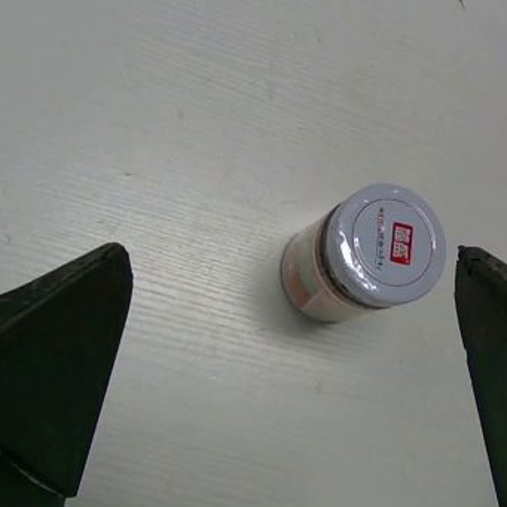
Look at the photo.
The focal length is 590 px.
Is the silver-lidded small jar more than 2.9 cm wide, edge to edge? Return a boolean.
true

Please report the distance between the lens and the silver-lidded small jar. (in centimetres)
28.3

